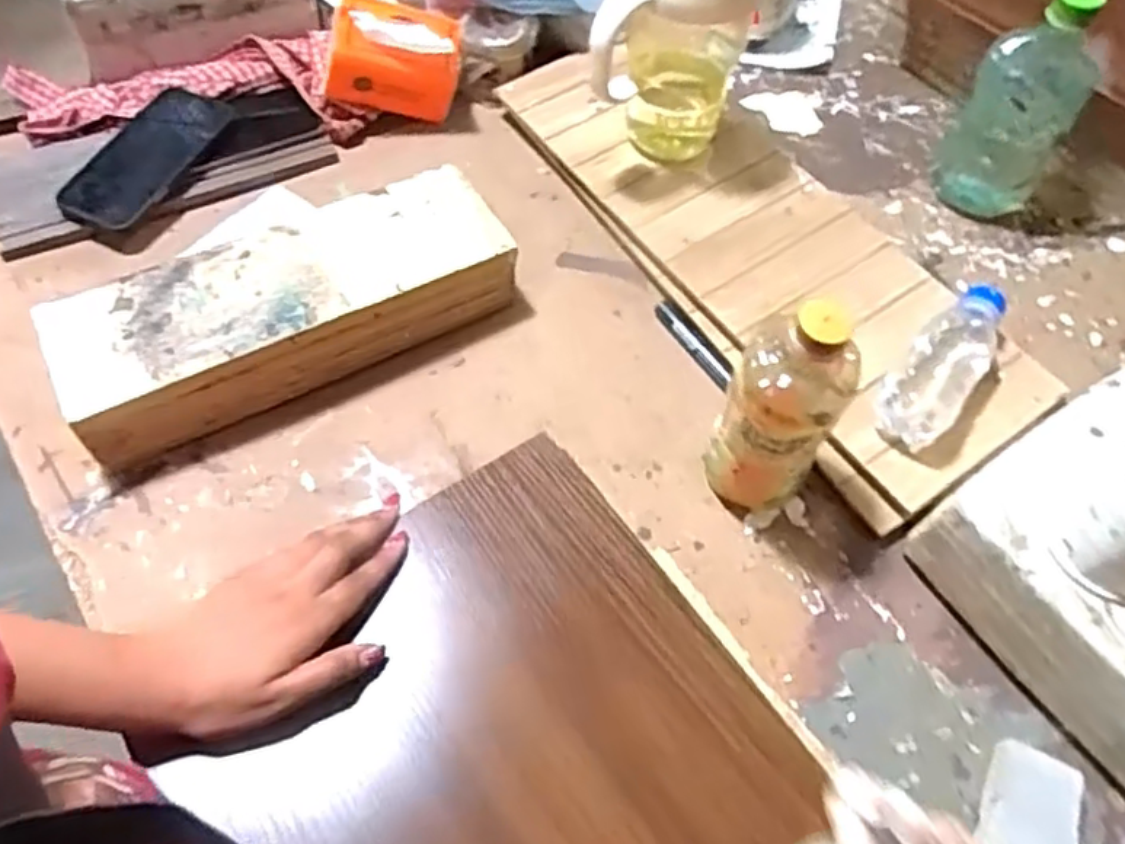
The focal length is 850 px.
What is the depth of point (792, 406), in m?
0.51
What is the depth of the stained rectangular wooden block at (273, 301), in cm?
65.2
